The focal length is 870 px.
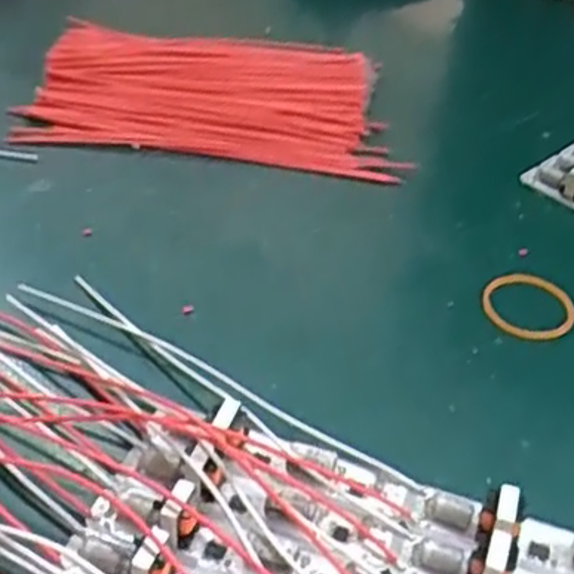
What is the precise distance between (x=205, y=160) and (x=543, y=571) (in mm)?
215

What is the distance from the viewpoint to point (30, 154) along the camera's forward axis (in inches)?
14.02

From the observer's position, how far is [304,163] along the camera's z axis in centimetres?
36.7

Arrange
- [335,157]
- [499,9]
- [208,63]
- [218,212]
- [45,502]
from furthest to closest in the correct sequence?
[499,9] > [208,63] > [335,157] > [218,212] > [45,502]

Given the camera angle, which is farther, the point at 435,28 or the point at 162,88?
the point at 435,28

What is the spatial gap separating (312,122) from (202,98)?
0.052 meters

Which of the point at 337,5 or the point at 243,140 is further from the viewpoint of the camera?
the point at 337,5

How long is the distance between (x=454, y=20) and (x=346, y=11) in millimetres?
76

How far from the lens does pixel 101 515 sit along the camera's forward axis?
22.6 cm

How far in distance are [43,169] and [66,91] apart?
0.174ft

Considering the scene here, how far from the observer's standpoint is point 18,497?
0.750 ft

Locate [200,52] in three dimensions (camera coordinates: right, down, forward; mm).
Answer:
(-42, -113, 416)

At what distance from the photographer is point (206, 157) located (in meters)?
0.365

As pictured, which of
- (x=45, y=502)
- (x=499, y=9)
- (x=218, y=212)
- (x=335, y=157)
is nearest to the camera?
(x=45, y=502)

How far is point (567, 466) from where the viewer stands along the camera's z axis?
9.71 inches

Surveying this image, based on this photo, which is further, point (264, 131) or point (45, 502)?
point (264, 131)

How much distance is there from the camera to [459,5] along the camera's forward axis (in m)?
0.588

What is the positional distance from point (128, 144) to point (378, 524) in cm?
20.7

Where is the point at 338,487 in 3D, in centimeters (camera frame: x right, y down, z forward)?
(1.4, 5.3, 23.3)

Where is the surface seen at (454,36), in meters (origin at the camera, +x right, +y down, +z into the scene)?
(0.114, -0.170, 0.582)

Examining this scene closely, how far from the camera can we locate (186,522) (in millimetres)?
214

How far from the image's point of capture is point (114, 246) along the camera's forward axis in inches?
12.62

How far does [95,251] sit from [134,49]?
0.131 metres
